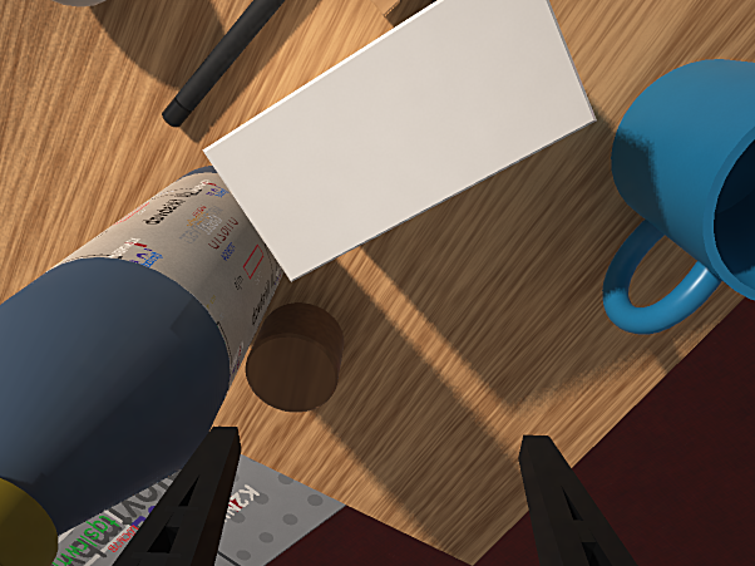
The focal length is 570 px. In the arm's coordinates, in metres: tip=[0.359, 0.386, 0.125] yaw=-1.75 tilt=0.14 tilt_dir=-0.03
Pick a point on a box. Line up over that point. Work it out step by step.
Box: pixel (403, 127)
Where the gripper would land: (392, 173)
Error right in the picture ≈ 0.003 m
Error up in the picture ≈ 0.033 m
Picture right, in the arm's axes = (cos(yaw), sin(yaw)) = (cos(-1.75), sin(-1.75)) = (-0.178, -0.984)
Picture up, in the arm's axes = (-sin(yaw), cos(yaw)) = (0.984, -0.178)
Move = error right · picture right + error up · picture up = 0.003 · (-0.178, -0.984) + 0.033 · (0.984, -0.178) = (0.032, -0.009) m
Goal = tip + move = (0.359, 0.386) + (0.032, -0.009) = (0.391, 0.377) m
Distance to move = √(0.032² + (-0.009)²) = 0.033 m
Lined up before the move (within 0.02 m)? 0.033 ≥ 0.02, so no
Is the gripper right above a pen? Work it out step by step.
Pen: pixel (220, 60)
Where the gripper would land: (392, 173)
Error right in the picture ≈ -0.070 m
Error up in the picture ≈ 0.046 m
Picture right, in the arm's axes = (cos(yaw), sin(yaw)) = (cos(-1.75), sin(-1.75)) = (-0.178, -0.984)
Picture up, in the arm's axes = (-sin(yaw), cos(yaw)) = (0.984, -0.178)
Move = error right · picture right + error up · picture up = -0.070 · (-0.178, -0.984) + 0.046 · (0.984, -0.178) = (0.058, 0.061) m
Goal = tip + move = (0.359, 0.386) + (0.058, 0.061) = (0.417, 0.447) m
Distance to move = √(0.058² + 0.061²) = 0.084 m
Lined up (within 0.02 m)? 0.084 ≥ 0.02, so no
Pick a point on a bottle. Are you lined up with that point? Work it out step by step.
Bottle: pixel (100, 379)
Where the gripper would land: (392, 173)
Error right in the picture ≈ -0.063 m
Error up in the picture ≈ -0.012 m
Picture right, in the arm's axes = (cos(yaw), sin(yaw)) = (cos(-1.75), sin(-1.75)) = (-0.178, -0.984)
Picture up, in the arm's axes = (-sin(yaw), cos(yaw)) = (0.984, -0.178)
Move = error right · picture right + error up · picture up = -0.063 · (-0.178, -0.984) + (-0.012) · (0.984, -0.178) = (-0.001, 0.064) m
Goal = tip + move = (0.359, 0.386) + (-0.001, 0.064) = (0.358, 0.450) m
Distance to move = √((-0.001)² + 0.064²) = 0.064 m
Lined up (within 0.02 m)? 0.064 ≥ 0.02, so no
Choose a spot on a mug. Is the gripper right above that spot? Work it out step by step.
Mug: pixel (682, 186)
Where the gripper would land: (392, 173)
Error right in the picture ≈ 0.092 m
Error up in the picture ≈ 0.013 m (as if seen from straight overhead; perspective puts the point's pixel below the landing spot)
Picture right, in the arm's axes = (cos(yaw), sin(yaw)) = (cos(-1.75), sin(-1.75)) = (-0.178, -0.984)
Picture up, in the arm's axes = (-sin(yaw), cos(yaw)) = (0.984, -0.178)
Move = error right · picture right + error up · picture up = 0.092 · (-0.178, -0.984) + 0.013 · (0.984, -0.178) = (-0.004, -0.093) m
Goal = tip + move = (0.359, 0.386) + (-0.004, -0.093) = (0.355, 0.293) m
Distance to move = √((-0.004)² + (-0.093)²) = 0.093 m
Lined up (within 0.02 m)? 0.093 ≥ 0.02, so no
